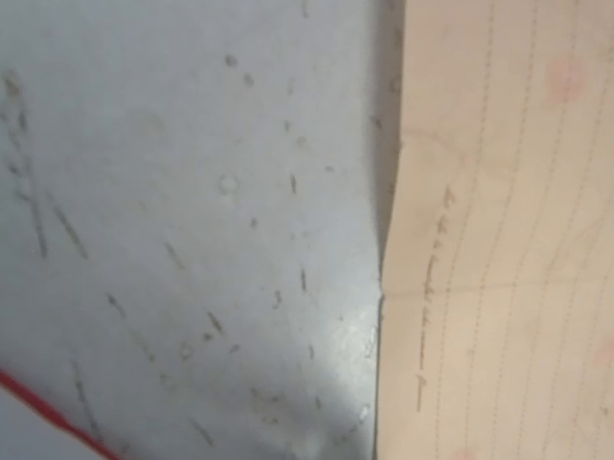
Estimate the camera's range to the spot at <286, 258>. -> Somewhere near 0.084 metres.
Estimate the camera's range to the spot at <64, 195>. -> Somewhere near 0.074 metres.
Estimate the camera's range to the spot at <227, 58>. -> Somewhere near 0.074 metres.
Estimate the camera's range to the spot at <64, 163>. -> Somewhere near 0.073 metres.
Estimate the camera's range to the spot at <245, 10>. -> Somewhere near 0.073 metres.
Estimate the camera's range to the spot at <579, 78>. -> Somewhere near 0.085 metres.
